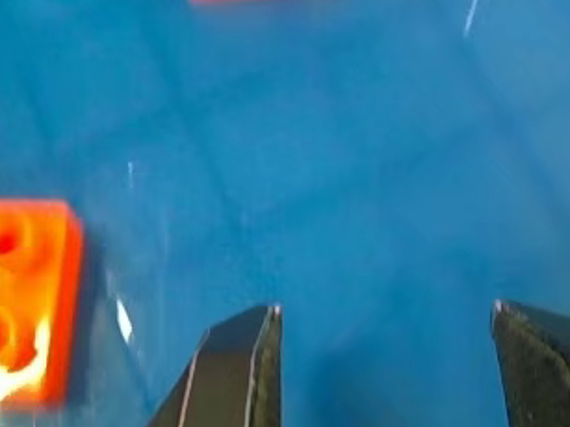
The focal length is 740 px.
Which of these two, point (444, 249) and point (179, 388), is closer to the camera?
point (179, 388)

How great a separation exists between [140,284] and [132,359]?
14 millimetres

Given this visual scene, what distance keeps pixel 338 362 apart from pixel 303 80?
2.27 inches

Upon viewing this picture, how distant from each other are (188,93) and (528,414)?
0.093m

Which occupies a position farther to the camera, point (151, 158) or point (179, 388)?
point (151, 158)

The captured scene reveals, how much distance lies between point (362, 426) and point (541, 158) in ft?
0.203

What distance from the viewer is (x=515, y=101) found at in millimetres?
146

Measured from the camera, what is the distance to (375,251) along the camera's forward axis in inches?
5.26

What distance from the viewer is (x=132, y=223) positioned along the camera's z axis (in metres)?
0.137

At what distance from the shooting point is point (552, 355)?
0.257ft

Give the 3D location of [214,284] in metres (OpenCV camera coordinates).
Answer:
(-0.013, 0.013, 0.132)

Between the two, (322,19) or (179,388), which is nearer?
(179,388)

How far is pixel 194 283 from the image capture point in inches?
5.20

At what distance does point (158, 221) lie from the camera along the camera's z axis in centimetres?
13.7

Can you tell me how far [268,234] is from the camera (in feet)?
0.446

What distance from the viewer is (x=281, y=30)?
0.154 metres

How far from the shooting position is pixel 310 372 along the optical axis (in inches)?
4.90

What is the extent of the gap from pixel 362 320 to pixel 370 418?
1.7 cm

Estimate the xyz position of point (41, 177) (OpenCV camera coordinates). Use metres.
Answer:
(-0.047, -0.007, 0.142)

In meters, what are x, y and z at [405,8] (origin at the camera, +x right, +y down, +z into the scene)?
(0.025, -0.042, 0.155)

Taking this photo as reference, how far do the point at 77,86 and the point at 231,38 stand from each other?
0.033m
